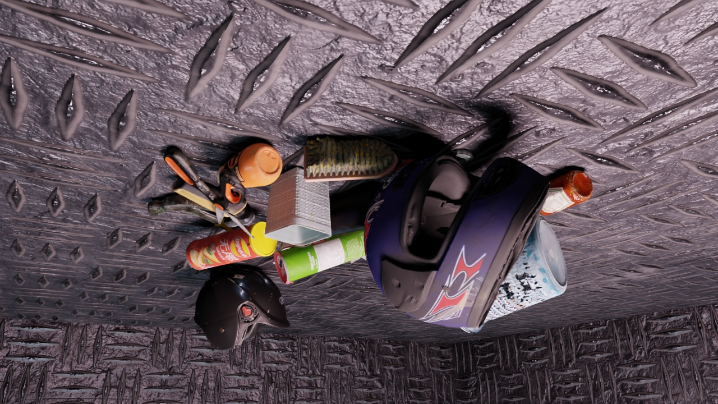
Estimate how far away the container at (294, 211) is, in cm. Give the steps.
Edge pixels: (298, 167), (298, 246)
True span across the line of sight ≈ 13.9 cm
Apparent span = 246 - 167 = 79 px
Focal length ≈ 510 px
Depth = focal length * true span / apparent span = 510 * 13.9 / 79 = 89.7 cm
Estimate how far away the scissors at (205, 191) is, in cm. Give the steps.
Edge pixels: (167, 147), (252, 236)
True span across the line of sight ≈ 20.7 cm
Apparent span = sqrt((252 - 167)^2 + (236 - 147)^2) = 123 px
Depth = focal length * true span / apparent span = 510 * 20.7 / 123 = 85.8 cm
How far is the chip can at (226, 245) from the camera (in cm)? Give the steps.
Edge pixels: (189, 265), (275, 240)
True span across the line of sight ≈ 19.0 cm
Apparent span = sqrt((275 - 189)^2 + (265 - 240)^2) = 90 px
Depth = focal length * true span / apparent span = 510 * 19.0 / 90 = 107.7 cm
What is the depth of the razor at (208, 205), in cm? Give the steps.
Edge pixels: (172, 188), (255, 219)
True span across the line of sight ≈ 16.5 cm
Apparent span = sqrt((255 - 172)^2 + (219 - 188)^2) = 89 px
Depth = focal length * true span / apparent span = 510 * 16.5 / 89 = 94.6 cm
